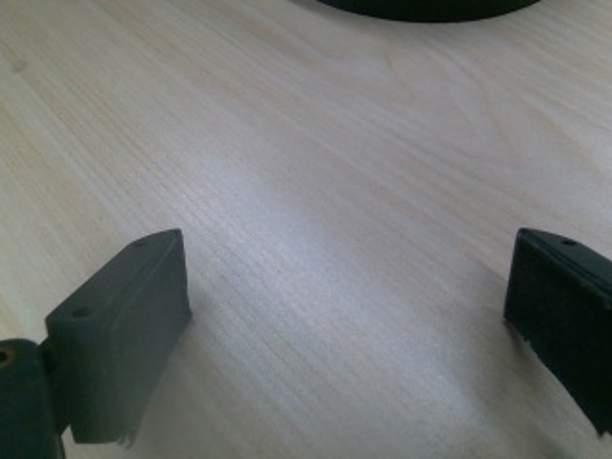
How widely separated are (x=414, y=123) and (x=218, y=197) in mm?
65

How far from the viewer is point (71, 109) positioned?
138mm

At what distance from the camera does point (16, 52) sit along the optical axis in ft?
0.50

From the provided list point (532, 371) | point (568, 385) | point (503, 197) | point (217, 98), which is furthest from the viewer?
point (217, 98)

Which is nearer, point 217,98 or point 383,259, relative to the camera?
point 383,259

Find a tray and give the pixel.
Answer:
(427, 6)

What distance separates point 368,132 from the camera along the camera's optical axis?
13.0cm

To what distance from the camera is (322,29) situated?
0.15 m

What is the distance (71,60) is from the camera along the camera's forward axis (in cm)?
15.0

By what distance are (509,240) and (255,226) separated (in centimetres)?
6.9

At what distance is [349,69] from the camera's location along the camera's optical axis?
0.14 meters

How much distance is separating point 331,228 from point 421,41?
8.5cm

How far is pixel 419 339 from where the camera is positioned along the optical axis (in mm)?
99

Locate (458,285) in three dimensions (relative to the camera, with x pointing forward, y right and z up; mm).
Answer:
(105, 39, -14)

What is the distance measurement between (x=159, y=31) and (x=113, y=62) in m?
0.02

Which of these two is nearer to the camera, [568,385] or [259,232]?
[568,385]

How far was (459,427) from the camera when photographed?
0.09 m

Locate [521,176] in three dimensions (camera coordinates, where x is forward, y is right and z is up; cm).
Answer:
(12.1, 6.3, 1.5)
